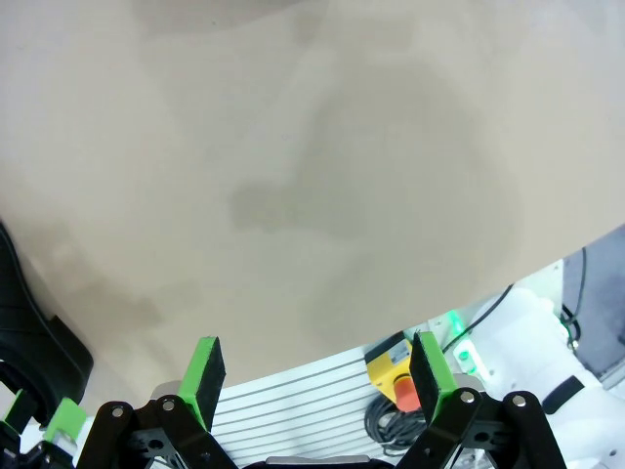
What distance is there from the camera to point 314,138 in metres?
0.24

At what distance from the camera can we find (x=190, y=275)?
28.2 centimetres

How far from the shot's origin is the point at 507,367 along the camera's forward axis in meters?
0.39

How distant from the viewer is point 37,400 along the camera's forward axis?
0.731 feet

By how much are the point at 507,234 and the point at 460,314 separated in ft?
0.74

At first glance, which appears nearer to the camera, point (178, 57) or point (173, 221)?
point (178, 57)

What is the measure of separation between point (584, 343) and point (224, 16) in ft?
6.48

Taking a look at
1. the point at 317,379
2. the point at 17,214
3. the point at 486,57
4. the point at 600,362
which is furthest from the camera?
the point at 600,362

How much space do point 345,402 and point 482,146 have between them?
47.7 centimetres

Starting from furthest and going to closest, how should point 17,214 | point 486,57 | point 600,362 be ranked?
point 600,362, point 17,214, point 486,57

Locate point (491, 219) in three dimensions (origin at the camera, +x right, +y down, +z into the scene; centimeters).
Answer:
(15.4, -1.9, 27.7)

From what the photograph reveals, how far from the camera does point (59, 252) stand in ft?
0.86

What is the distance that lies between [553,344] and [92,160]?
0.54m

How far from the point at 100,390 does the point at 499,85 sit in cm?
50.8

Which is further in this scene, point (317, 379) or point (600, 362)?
point (600, 362)

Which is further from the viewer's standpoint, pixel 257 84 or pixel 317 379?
pixel 317 379

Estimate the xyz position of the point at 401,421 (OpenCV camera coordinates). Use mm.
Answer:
(153, 308, 539)

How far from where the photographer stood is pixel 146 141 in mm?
232

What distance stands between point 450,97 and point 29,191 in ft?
1.17

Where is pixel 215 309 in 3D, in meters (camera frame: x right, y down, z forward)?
(-0.085, 0.059, 0.298)

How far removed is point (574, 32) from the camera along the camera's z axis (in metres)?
0.20

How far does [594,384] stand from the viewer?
293 millimetres

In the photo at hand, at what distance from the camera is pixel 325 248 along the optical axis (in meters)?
0.28
